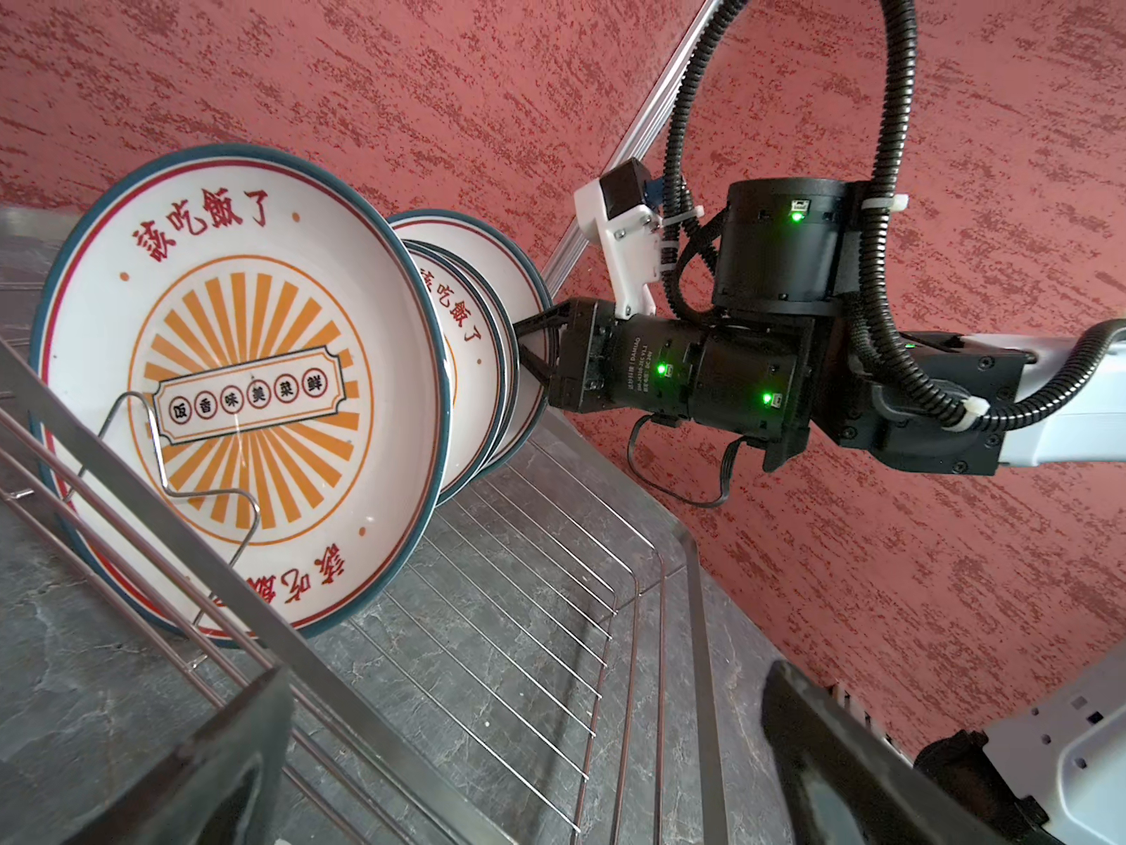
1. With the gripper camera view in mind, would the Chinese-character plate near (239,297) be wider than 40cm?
No.
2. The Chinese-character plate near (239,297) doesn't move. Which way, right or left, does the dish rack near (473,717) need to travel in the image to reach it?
Left.
